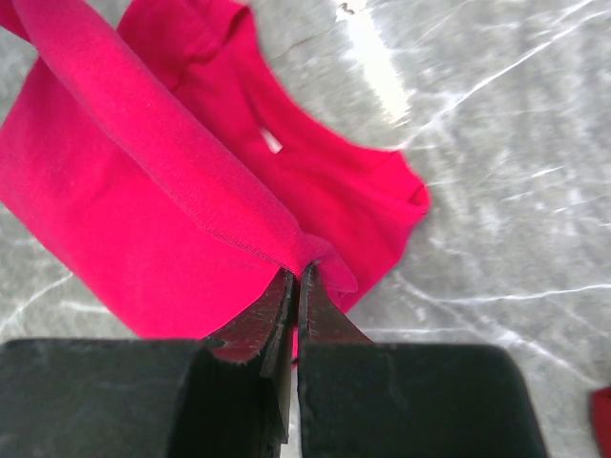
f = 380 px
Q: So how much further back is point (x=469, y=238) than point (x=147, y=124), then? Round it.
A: 0.08 metres
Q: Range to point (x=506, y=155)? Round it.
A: 0.23 metres
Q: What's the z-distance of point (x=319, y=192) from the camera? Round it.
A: 0.25 metres
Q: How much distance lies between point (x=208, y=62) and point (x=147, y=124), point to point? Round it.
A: 0.12 metres
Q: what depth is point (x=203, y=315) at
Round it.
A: 0.25 metres
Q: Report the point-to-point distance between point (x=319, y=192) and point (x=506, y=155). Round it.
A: 0.12 metres
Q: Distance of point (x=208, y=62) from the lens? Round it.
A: 0.25 metres
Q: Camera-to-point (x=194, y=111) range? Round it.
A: 0.26 metres
